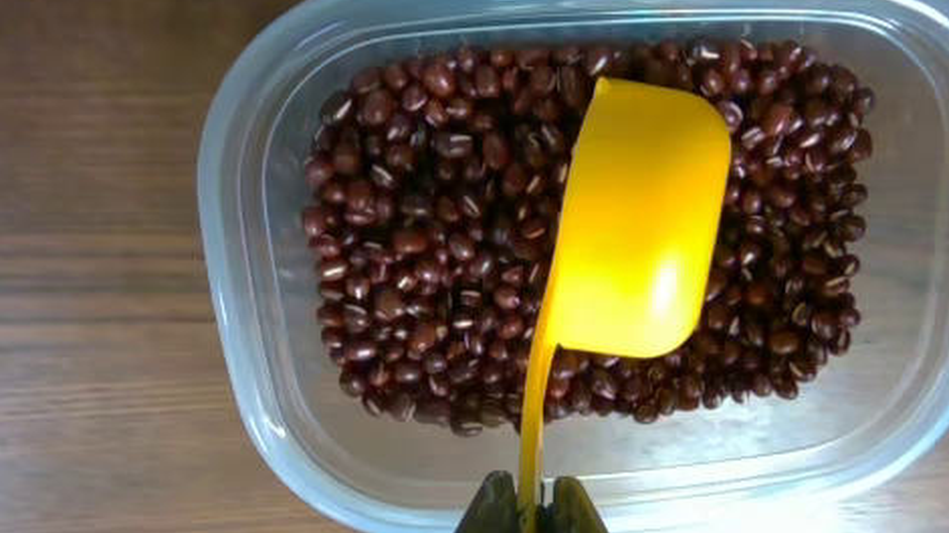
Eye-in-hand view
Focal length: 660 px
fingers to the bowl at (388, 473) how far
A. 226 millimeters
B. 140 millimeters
B. 140 millimeters

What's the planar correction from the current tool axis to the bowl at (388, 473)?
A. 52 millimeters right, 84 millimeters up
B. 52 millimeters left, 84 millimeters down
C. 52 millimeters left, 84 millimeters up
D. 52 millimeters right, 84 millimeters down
B. 52 millimeters left, 84 millimeters down

